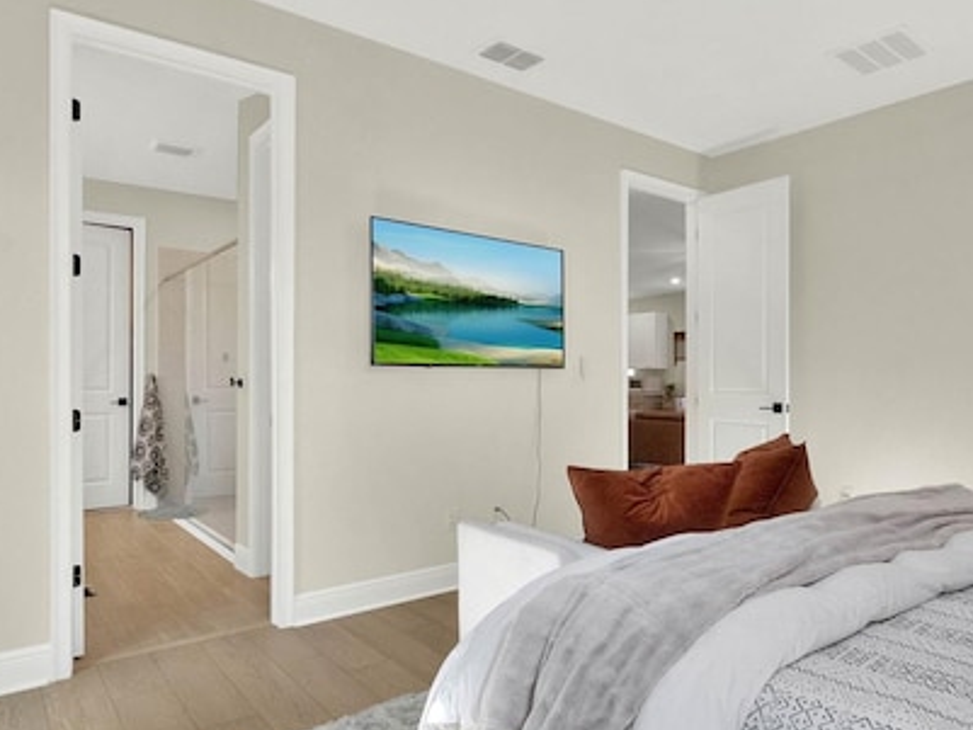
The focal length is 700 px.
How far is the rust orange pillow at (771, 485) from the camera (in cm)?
218.2
